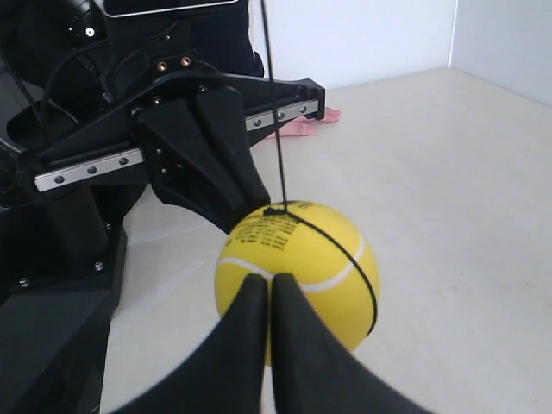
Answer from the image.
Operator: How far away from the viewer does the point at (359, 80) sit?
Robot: Maybe 90.5 cm.
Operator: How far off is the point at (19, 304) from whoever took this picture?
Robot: Roughly 40.2 cm from the viewpoint.
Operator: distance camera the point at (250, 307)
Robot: That's 9.4 cm.
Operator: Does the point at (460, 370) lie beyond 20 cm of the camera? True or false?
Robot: True
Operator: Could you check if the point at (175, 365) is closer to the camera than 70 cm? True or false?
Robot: True
